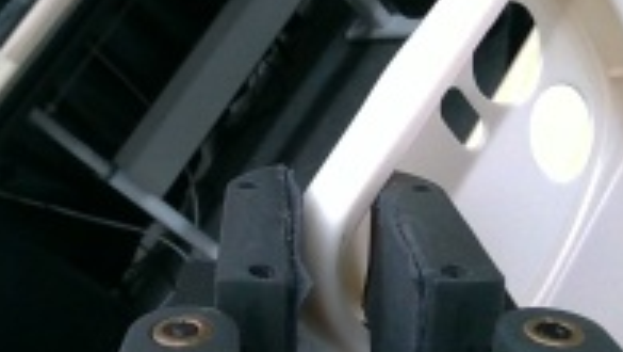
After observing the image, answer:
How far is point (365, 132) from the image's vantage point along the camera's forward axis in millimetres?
117

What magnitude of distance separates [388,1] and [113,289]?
1049mm

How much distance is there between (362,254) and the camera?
10.9 cm

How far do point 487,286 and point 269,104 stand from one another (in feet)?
6.572

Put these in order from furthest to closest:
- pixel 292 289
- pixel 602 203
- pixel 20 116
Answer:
pixel 20 116 > pixel 602 203 > pixel 292 289

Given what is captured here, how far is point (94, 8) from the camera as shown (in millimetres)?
878

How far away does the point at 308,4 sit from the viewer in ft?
7.481

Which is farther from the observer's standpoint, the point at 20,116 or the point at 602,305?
the point at 20,116

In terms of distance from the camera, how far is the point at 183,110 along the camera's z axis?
159.4 cm

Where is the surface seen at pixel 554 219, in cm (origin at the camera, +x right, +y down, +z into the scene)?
(5.8, 1.1, 16.7)

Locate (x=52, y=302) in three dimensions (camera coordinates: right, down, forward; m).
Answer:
(-0.594, 0.291, 1.547)

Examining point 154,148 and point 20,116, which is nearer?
point 20,116

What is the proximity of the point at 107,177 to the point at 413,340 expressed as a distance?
1445mm

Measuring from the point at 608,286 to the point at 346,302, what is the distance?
0.322ft

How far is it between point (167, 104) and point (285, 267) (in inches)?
60.12

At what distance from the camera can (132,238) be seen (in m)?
1.731

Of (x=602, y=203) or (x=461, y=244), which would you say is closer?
(x=461, y=244)

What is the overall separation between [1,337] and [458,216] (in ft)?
5.424

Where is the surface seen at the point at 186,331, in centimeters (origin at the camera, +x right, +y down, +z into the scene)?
(-1.4, 1.7, 7.5)

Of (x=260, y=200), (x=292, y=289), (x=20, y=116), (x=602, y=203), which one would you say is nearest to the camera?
(x=292, y=289)

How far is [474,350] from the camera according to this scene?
0.265ft

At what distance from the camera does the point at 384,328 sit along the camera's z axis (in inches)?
3.75

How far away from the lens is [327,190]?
111 mm
